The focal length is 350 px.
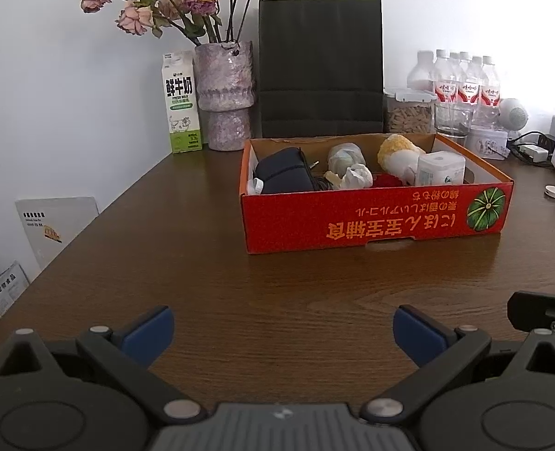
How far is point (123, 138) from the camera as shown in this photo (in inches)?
34.75

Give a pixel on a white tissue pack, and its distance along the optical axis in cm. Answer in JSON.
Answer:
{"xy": [440, 168], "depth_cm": 36.9}

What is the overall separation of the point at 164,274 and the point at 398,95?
56.3 centimetres

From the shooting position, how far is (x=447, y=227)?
0.371 meters

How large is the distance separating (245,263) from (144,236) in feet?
0.530

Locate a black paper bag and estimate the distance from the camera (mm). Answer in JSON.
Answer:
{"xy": [321, 65], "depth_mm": 642}

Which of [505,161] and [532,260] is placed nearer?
[532,260]

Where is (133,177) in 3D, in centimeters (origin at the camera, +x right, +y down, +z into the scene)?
(-41.8, -14.0, 93.7)

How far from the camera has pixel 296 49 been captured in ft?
2.086

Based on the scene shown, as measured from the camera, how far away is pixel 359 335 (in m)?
0.266

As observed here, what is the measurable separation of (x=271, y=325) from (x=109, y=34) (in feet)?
2.864

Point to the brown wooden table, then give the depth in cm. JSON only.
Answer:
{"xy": [241, 297], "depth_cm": 31.8}

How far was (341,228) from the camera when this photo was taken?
36.4 cm

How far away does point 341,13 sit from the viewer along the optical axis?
0.586m

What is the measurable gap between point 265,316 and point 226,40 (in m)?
0.575

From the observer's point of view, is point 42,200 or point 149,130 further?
point 42,200

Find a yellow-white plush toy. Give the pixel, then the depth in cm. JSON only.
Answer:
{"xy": [399, 152], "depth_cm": 46.8}

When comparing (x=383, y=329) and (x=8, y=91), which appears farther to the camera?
(x=8, y=91)

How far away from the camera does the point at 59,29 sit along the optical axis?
0.737 metres

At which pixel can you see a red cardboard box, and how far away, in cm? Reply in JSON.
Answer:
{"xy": [373, 222], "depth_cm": 36.2}

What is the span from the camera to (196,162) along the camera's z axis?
2.267 feet

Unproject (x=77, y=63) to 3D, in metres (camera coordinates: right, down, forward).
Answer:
(-0.571, -0.460, 0.786)

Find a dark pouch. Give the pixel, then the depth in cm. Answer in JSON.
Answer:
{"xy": [285, 177], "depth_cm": 42.3}
